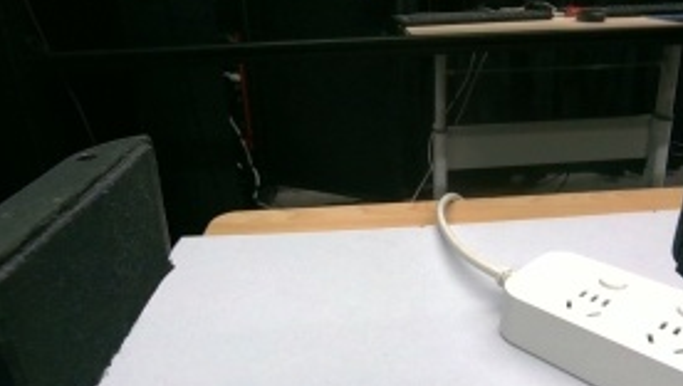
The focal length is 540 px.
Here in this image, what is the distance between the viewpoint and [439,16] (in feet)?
5.34

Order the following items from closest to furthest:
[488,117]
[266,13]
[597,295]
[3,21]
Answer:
[597,295] → [3,21] → [266,13] → [488,117]

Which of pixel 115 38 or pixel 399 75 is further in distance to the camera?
pixel 399 75

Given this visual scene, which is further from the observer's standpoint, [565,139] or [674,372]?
[565,139]

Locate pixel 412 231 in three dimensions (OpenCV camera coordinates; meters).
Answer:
(0.060, 0.032, 0.454)

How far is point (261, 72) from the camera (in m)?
2.35

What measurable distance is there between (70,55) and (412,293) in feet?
3.78

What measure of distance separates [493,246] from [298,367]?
0.19 m

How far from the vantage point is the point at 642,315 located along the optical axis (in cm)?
27.1

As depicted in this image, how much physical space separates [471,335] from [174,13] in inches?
55.82

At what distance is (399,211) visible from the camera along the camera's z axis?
540 mm

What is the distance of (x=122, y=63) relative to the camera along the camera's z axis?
3.969 ft

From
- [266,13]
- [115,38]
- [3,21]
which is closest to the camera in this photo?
[3,21]

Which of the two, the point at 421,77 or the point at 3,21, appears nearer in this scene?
the point at 3,21

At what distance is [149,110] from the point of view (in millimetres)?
1462

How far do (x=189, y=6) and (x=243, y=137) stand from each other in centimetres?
78.7

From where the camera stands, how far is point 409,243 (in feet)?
1.42

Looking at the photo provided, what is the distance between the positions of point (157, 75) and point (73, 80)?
199 mm

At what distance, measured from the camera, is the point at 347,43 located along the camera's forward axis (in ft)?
3.81

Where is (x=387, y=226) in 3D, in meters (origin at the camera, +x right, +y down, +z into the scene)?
(0.044, 0.032, 0.511)

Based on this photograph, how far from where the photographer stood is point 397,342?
31.6 cm

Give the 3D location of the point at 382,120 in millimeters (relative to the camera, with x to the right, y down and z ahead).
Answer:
(168, -296, 2168)

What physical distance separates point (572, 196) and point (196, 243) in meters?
0.38
